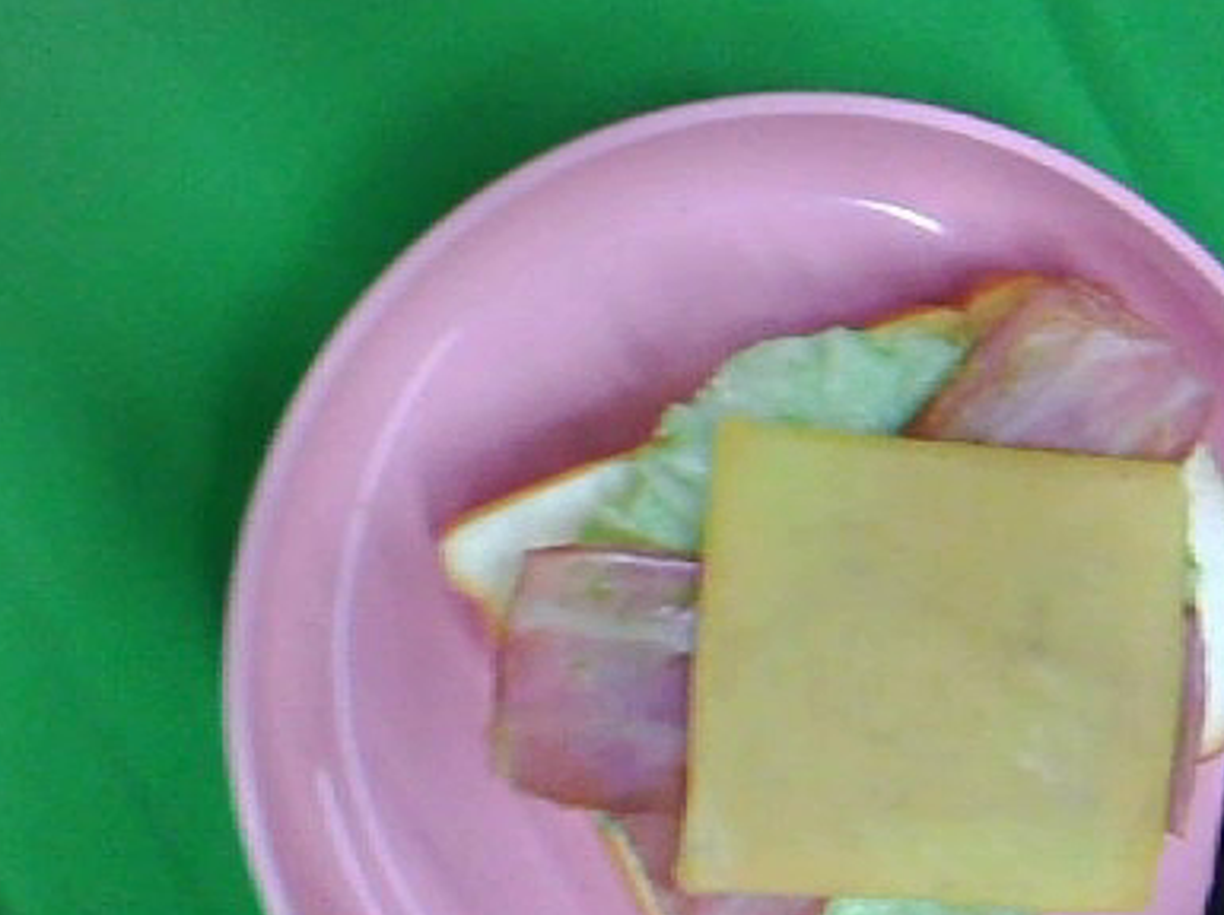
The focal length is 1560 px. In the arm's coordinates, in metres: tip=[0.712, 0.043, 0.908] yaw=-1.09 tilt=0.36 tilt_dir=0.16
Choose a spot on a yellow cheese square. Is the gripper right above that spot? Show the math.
Yellow cheese square: pixel (933, 662)
Spot straight below the gripper: (448, 600)
Error right in the picture ≈ 0.082 m
Error up in the picture ≈ -0.007 m
Picture right, in the arm's axes = (cos(yaw), sin(yaw)) = (cos(-1.09), sin(-1.09)) = (0.462, -0.887)
Picture up, in the arm's axes = (-sin(yaw), cos(yaw)) = (0.887, 0.462)
Move = error right × picture right + error up × picture up = 0.082 × (0.462, -0.887) + (-0.007) × (0.887, 0.462) = (0.032, -0.076) m
Target = tip + move = (0.712, 0.043) + (0.032, -0.076) = (0.744, -0.033) m
Distance to move = √(0.032² + (-0.076)²) = 0.082 m
Lined up (within 0.02 m)? 0.082 ≥ 0.02, so no
